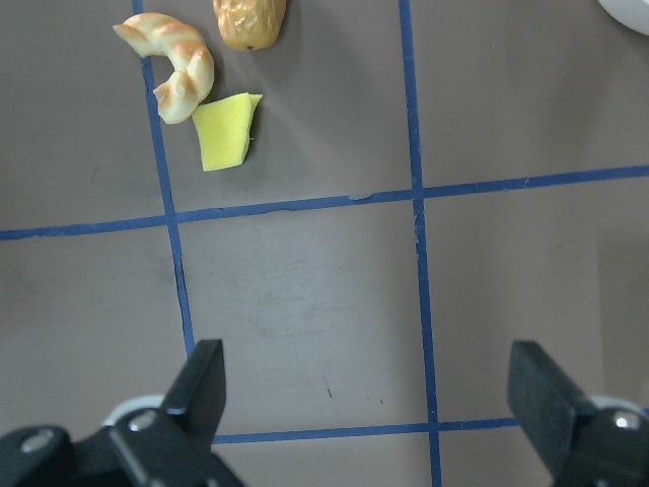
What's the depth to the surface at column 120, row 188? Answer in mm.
It's about 444 mm away.

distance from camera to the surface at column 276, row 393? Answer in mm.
That's 467 mm.

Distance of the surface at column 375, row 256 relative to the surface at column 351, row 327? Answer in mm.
It comes to 73 mm.

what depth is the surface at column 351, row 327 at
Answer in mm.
It's 455 mm away.

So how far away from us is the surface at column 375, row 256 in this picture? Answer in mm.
Somewhere near 446 mm.

